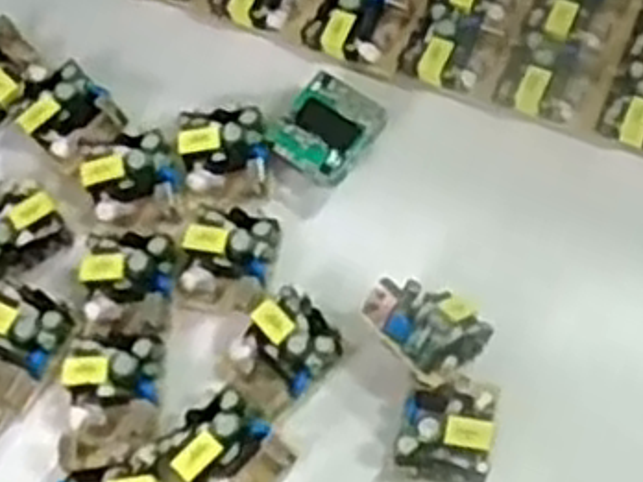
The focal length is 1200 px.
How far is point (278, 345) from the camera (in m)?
0.432
